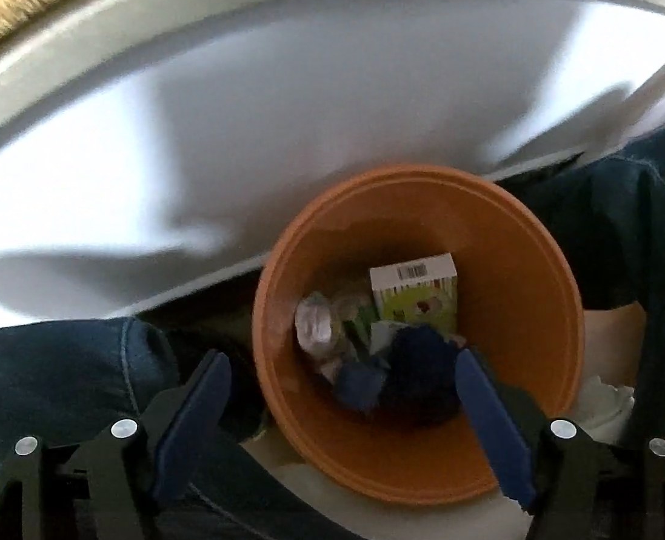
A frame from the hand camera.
how far away is pixel (310, 35) from the camera in this shot
Give it in inches. Use a full sentence. -> Along the camera's viewing axis, pixel (310, 35) is 5.0 inches out.
For this image, is the camera closer to pixel (225, 68) or not, when compared with pixel (217, 277)? -> yes
How far is pixel (275, 168) from where the picture was taken, in inches? Use a full sentence. -> The depth of pixel (275, 168) is 9.3 inches.
Given 4 inches, is pixel (323, 469) nearer the camera than that? -> no
Of pixel (251, 188) and pixel (157, 466), which lies nearer to the camera? Use a full sentence. -> Between pixel (251, 188) and pixel (157, 466), the one more in the foreground is pixel (157, 466).
